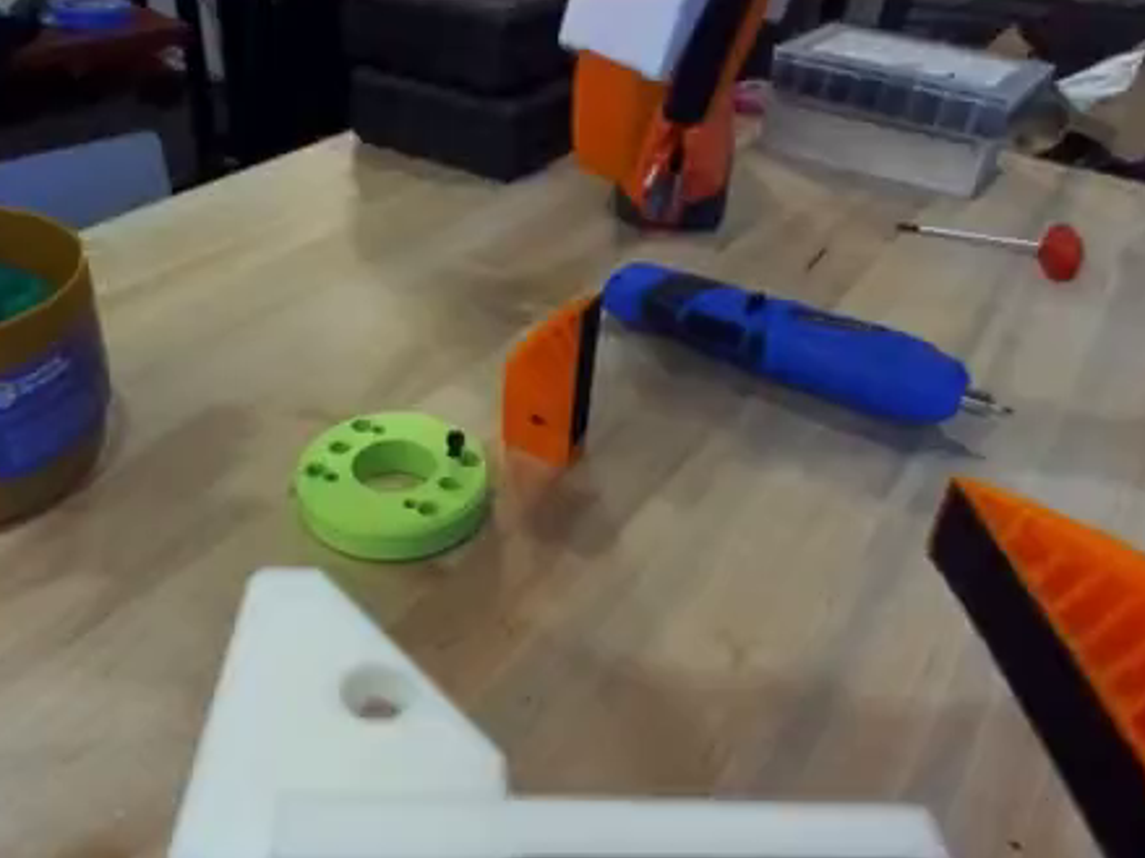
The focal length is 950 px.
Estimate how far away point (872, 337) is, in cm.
49.5
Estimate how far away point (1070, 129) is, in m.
1.027
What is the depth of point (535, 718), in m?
0.347
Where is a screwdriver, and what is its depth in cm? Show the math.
Pixel: (856, 363)
Opposite edges: (608, 281), (1007, 414)
Size in pixels = √((1007 − 608)² + (414 − 281)²) = 421 px
Real size ≈ 22.8 cm
Distance from the camera = focal length × real size / size in pixels = 950 × 22.8 / 421 = 51.4 cm
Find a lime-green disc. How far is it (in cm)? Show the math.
Pixel: (392, 470)
Opposite edges: (293, 486), (486, 486)
Size in pixels = 486 − 293 = 193 px
Real size ≈ 8.5 cm
Distance from the camera = focal length × real size / size in pixels = 950 × 8.5 / 193 = 41.8 cm
